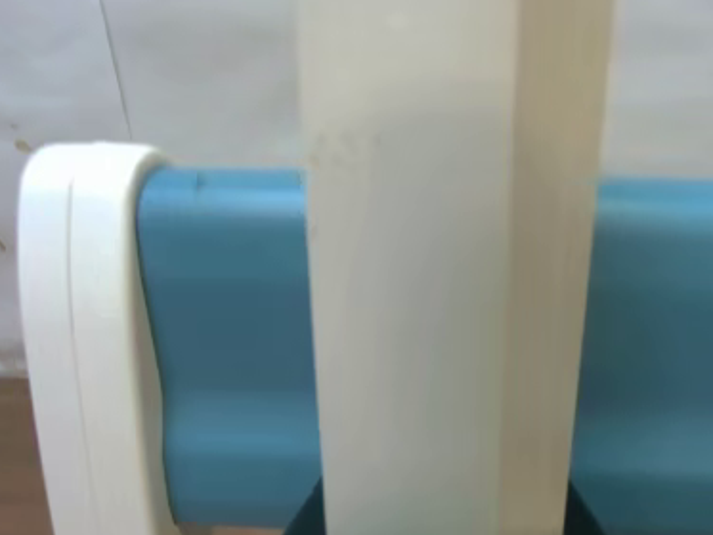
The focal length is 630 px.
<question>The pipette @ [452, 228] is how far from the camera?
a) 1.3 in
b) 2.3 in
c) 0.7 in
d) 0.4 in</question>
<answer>b</answer>
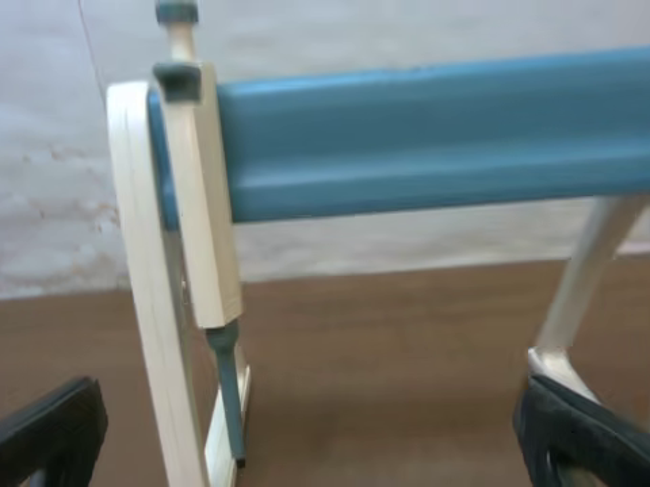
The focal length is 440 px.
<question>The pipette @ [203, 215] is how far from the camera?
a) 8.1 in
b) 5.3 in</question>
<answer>a</answer>
